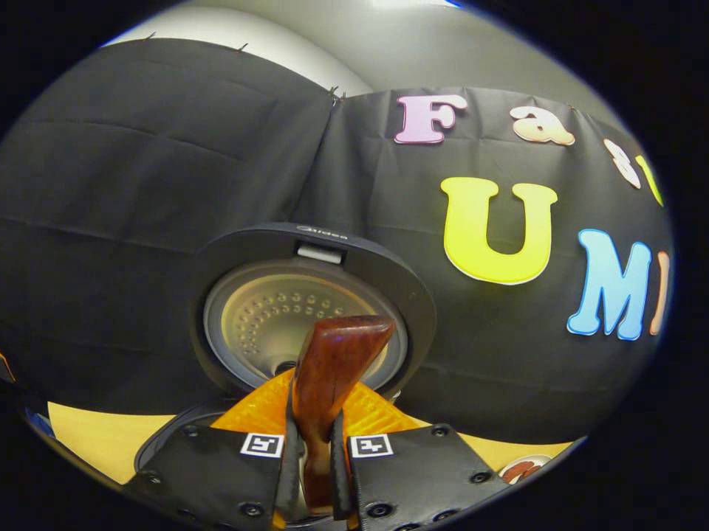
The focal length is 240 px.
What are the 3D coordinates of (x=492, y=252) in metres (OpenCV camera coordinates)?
(0.328, -0.035, 0.486)

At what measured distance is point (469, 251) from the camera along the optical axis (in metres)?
0.516

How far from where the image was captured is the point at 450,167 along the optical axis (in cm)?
58.2

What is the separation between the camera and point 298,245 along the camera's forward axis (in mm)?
149

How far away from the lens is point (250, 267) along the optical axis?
0.153 meters

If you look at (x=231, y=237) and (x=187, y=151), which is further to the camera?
(x=187, y=151)

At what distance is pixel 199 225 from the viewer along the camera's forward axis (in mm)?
692

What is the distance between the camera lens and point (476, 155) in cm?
54.7

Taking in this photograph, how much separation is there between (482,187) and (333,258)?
559 millimetres

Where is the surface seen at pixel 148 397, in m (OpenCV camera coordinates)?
(-0.797, 0.614, 0.520)

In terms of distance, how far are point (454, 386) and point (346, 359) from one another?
559 millimetres

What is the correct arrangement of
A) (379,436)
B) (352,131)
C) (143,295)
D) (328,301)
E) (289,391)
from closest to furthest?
(379,436)
(289,391)
(328,301)
(143,295)
(352,131)

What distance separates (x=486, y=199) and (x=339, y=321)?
592mm

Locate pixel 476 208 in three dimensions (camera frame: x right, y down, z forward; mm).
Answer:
(311, -160, 521)

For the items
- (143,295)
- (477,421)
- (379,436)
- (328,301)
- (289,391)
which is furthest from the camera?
(143,295)

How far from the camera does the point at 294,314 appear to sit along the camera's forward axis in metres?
0.181

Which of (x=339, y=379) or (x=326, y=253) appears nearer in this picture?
(x=339, y=379)

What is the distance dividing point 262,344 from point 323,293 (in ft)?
0.268

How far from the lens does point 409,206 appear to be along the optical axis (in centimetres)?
63.2

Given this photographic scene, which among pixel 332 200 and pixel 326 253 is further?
pixel 332 200

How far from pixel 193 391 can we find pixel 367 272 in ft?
3.099

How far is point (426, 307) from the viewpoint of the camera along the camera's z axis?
0.535ft

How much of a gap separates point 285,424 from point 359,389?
0.048 m
